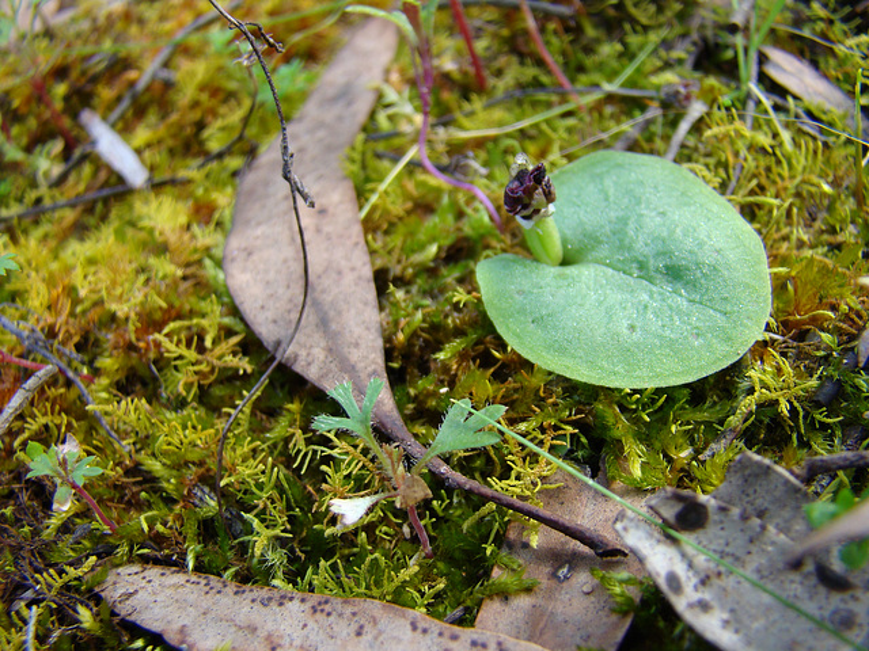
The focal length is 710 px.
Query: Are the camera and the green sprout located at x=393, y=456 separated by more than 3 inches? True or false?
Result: False
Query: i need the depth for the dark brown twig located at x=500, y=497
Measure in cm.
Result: The camera is 6 centimetres from the dark brown twig located at x=500, y=497.
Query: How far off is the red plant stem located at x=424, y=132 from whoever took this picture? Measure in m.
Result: Somewhere near 0.08 metres.
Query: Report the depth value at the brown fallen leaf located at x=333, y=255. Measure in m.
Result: It's 0.08 metres away.
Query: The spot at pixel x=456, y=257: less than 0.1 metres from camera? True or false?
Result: True
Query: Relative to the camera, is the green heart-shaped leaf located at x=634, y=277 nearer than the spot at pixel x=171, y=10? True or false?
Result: True
